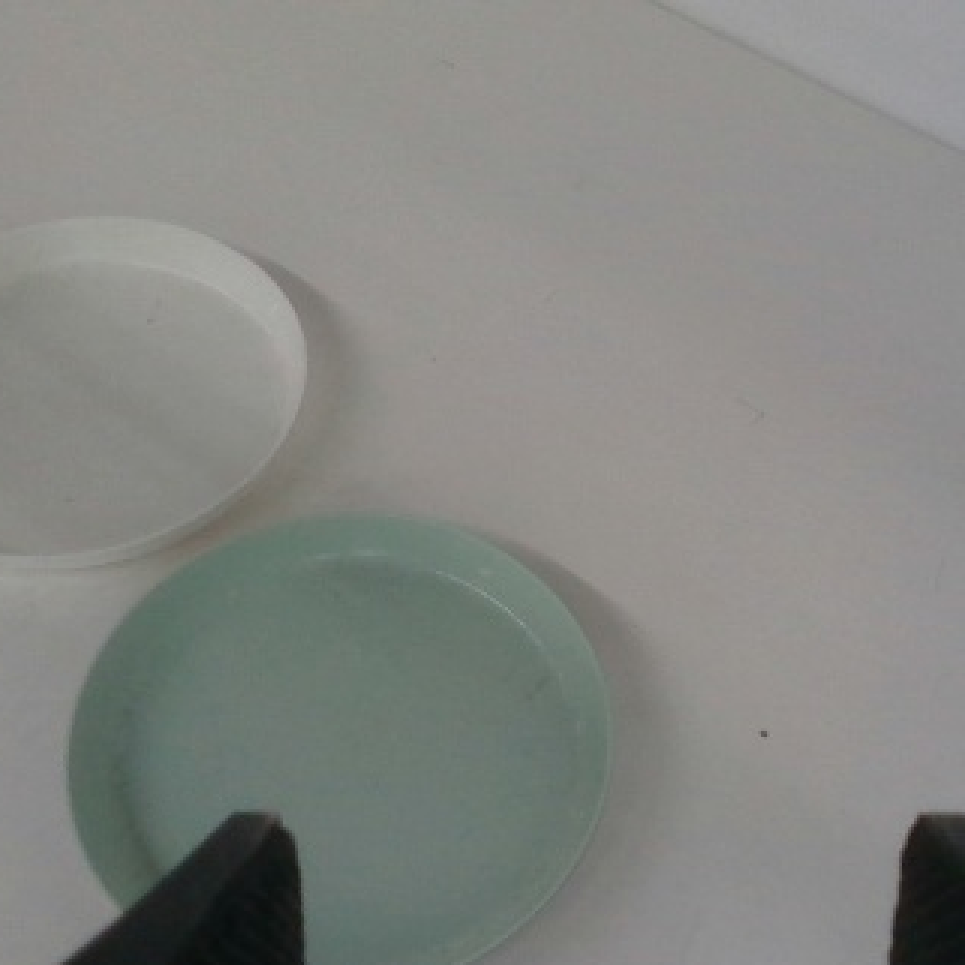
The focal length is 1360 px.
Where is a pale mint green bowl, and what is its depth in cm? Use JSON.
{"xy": [347, 680], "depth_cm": 49.6}
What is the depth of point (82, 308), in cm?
60.2
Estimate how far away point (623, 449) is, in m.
0.57
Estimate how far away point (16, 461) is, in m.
0.55
